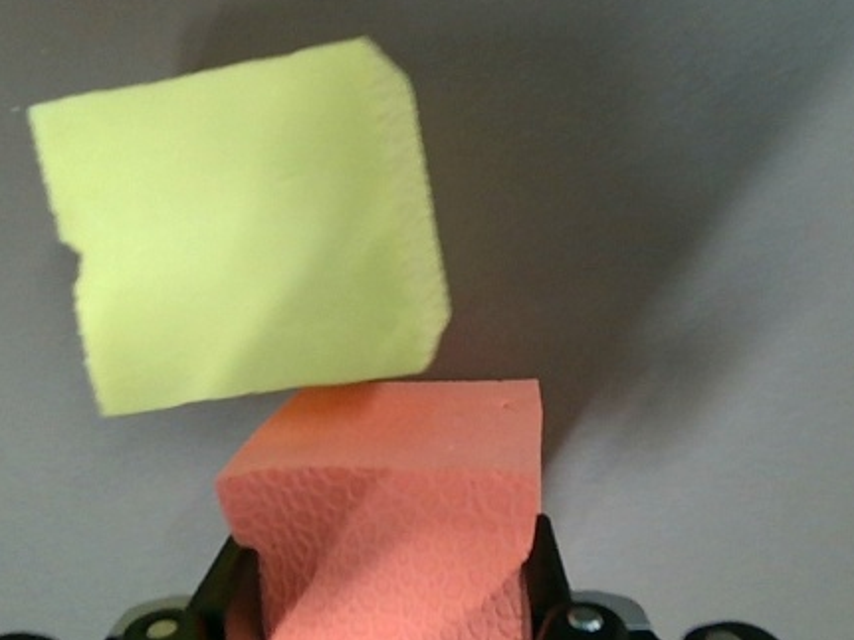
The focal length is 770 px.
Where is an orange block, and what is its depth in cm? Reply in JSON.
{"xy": [385, 500], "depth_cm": 13.6}
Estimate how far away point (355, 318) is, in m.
0.135
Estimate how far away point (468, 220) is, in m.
0.188
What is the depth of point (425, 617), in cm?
13.7
